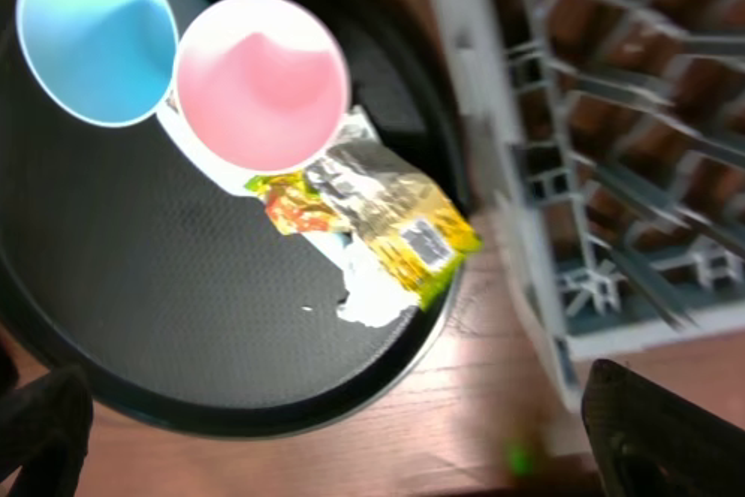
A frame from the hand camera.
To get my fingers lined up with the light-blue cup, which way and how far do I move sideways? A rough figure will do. 5 inches to the left.
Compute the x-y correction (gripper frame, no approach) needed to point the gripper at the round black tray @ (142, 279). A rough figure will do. 6 inches to the left, 4 inches down.
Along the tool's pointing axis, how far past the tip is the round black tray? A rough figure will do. 9 inches.
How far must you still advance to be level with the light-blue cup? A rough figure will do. 8 inches.
